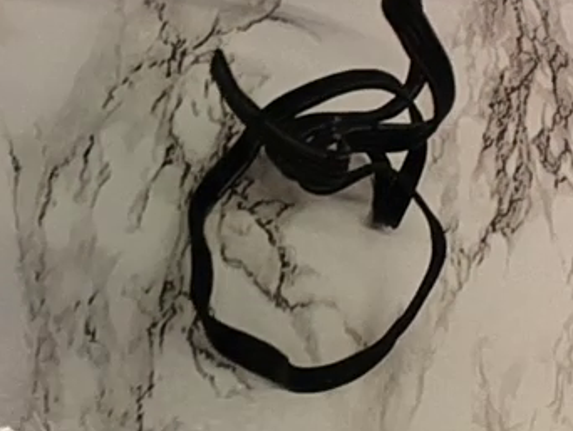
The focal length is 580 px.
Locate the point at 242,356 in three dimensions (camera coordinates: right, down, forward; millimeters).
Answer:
(-11, 36, 146)

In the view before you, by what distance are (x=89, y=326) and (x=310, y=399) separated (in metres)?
0.060

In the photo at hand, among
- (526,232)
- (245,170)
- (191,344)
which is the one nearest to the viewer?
(191,344)

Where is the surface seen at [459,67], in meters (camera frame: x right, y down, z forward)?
(0.064, -0.053, 0.201)

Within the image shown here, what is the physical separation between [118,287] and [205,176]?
0.039m

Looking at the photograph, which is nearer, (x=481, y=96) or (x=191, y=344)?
(x=191, y=344)

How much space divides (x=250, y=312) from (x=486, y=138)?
10.5 cm

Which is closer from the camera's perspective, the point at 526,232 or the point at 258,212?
the point at 258,212

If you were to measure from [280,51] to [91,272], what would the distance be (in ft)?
0.301

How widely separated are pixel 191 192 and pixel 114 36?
56mm

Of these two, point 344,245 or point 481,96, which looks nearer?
point 344,245

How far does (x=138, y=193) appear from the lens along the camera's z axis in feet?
0.499

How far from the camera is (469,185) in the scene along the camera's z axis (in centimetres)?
18.4

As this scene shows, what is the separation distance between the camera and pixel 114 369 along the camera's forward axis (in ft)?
0.443

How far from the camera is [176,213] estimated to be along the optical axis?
15.3cm

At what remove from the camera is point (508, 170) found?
0.629ft

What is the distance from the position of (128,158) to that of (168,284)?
0.121 ft

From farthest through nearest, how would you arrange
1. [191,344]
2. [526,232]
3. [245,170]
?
1. [526,232]
2. [245,170]
3. [191,344]

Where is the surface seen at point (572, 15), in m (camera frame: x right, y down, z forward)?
(0.134, -0.091, 0.236)

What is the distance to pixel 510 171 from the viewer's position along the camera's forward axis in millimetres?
191

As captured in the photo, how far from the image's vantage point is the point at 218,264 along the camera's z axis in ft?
0.498

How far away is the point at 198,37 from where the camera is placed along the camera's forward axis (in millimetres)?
174

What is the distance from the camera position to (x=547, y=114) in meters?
0.207
